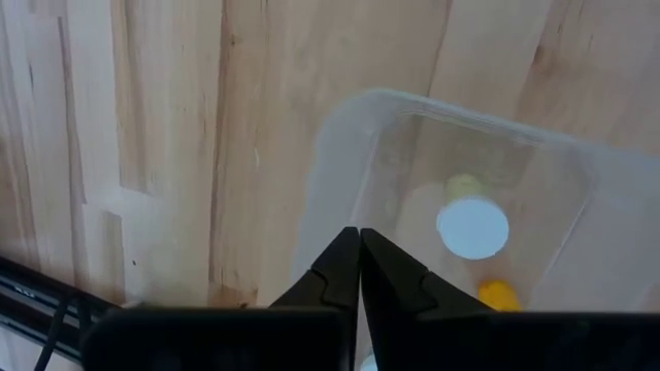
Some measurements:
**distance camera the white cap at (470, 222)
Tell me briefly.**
Relative to the camera, the white cap at (470, 222) sits at a depth of 14 centimetres.

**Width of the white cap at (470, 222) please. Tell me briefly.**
Edge to edge, the white cap at (470, 222) spans 3 centimetres.

